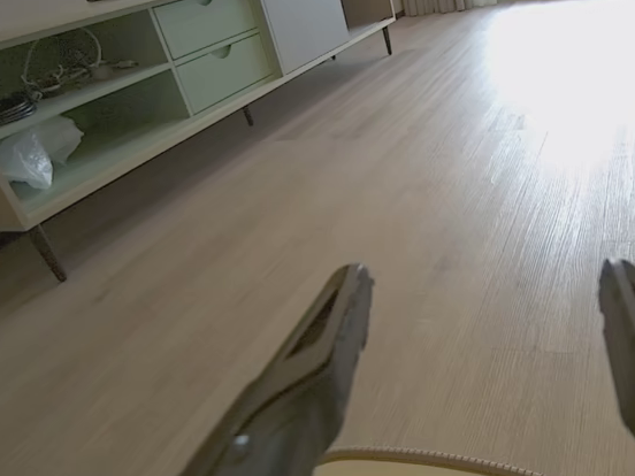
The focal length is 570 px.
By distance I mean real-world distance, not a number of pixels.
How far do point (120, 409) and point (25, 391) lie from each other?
8.28 inches

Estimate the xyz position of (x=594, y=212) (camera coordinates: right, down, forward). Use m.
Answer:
(0.534, -0.044, 1.027)

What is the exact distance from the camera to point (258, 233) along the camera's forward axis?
1337 millimetres

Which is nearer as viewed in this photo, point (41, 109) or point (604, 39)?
point (41, 109)

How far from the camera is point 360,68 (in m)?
2.516

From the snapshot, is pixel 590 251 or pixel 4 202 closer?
pixel 590 251

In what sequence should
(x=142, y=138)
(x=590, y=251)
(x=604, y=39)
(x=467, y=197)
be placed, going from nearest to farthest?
(x=590, y=251) → (x=467, y=197) → (x=142, y=138) → (x=604, y=39)

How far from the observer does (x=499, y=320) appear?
85.1cm

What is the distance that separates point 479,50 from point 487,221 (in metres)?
1.511

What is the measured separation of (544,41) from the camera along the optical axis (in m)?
2.252

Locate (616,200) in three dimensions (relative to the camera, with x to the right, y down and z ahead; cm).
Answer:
(59.2, -6.9, 104.1)

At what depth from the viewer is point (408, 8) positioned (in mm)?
3444

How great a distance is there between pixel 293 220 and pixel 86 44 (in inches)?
27.18

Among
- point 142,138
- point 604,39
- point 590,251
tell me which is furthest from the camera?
point 604,39

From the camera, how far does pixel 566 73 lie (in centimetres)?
181.8

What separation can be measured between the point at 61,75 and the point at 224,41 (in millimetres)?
417

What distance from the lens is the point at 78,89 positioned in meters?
1.423

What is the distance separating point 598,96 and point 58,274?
1.451m

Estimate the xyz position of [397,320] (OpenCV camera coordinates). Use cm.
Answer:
(12.9, 13.4, 93.0)

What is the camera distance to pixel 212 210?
1.522 meters

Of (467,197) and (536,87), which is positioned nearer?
(467,197)

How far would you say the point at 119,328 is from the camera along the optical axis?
1.166 metres

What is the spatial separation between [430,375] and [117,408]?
470 mm
